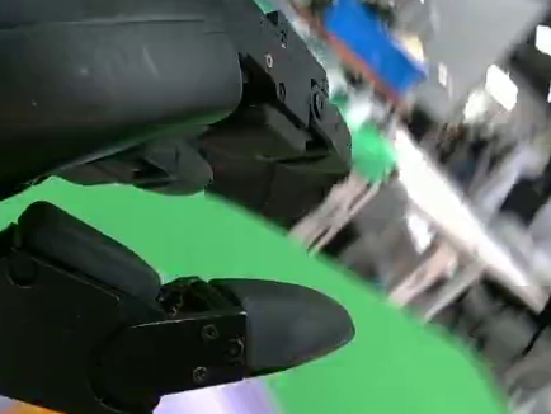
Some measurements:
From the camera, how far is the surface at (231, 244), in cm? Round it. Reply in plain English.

The surface at (231, 244) is at a depth of 48 centimeters.

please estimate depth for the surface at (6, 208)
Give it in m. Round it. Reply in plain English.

The z-distance from the camera to the surface at (6, 208) is 0.31 meters.

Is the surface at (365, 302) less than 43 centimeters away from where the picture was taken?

no

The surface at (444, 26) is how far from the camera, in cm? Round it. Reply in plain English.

The surface at (444, 26) sits 143 centimeters from the camera.

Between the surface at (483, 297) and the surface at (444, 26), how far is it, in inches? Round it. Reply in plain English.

A straight line from the surface at (444, 26) to the surface at (483, 297) would be 99 inches long.

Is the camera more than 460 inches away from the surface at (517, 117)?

no

